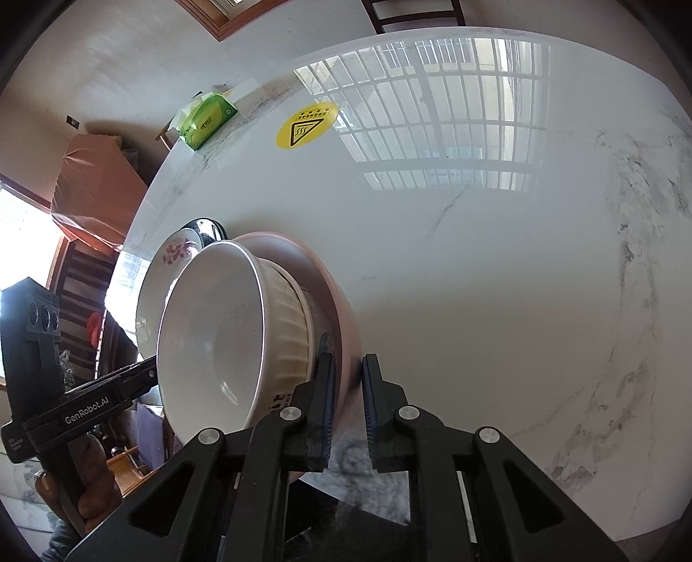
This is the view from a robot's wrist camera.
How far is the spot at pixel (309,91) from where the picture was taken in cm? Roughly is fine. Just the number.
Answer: 34
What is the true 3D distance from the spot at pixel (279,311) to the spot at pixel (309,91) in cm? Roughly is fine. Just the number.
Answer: 41
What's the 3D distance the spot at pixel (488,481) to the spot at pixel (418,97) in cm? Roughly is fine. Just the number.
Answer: 34
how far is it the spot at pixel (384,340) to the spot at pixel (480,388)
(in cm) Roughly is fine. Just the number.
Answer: 7
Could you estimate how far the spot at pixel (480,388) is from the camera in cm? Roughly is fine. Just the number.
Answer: 14
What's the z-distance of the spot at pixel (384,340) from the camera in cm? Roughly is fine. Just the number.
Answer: 18
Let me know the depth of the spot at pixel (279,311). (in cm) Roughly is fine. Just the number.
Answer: 10
